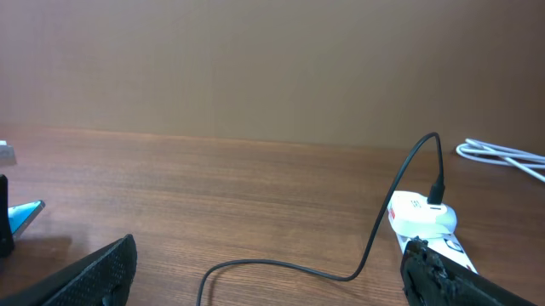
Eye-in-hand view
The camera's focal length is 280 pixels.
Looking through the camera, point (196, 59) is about 57.5 cm away.
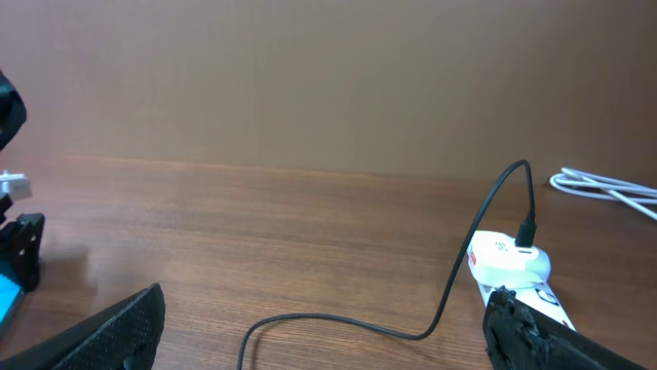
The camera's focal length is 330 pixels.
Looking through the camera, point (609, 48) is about 48.6 cm away.
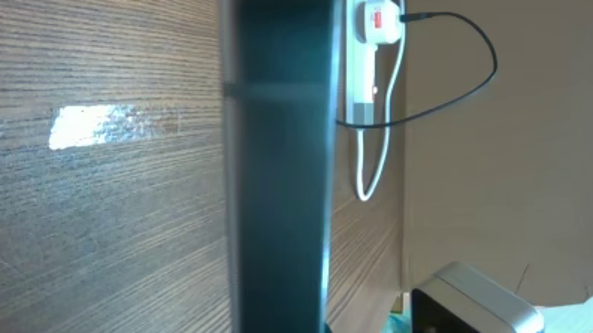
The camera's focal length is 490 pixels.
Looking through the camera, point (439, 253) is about 97.6 cm away.
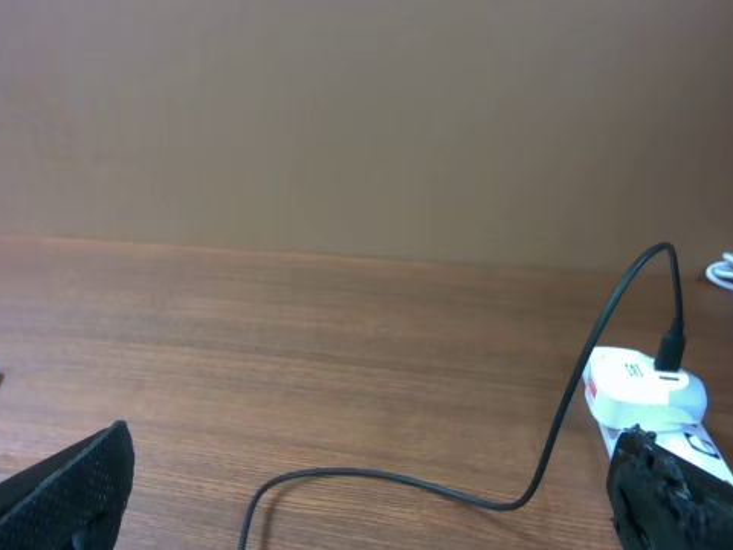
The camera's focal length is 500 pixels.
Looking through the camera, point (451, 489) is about 30.9 cm away.
